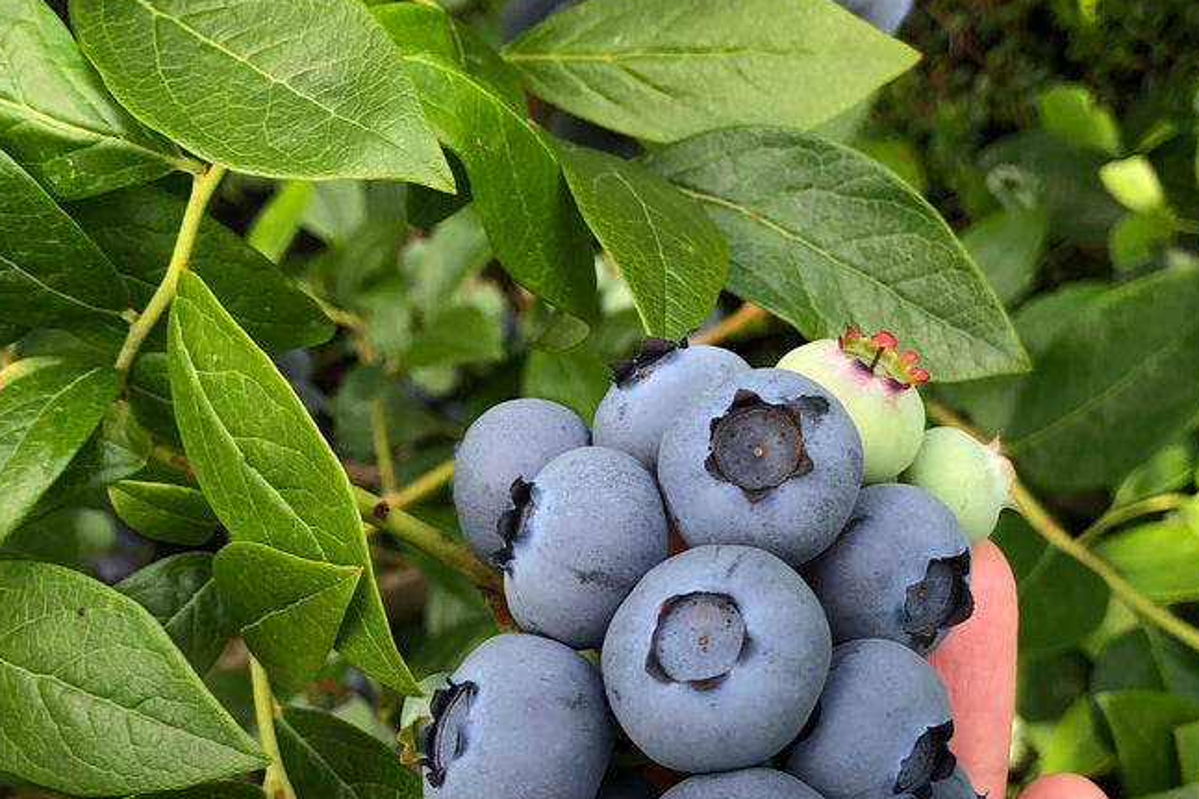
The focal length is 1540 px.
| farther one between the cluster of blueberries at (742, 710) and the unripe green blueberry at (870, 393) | the unripe green blueberry |
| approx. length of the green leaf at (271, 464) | 4 centimetres |
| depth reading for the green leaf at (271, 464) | 14 centimetres |
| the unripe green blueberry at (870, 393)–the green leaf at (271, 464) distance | 6 centimetres |
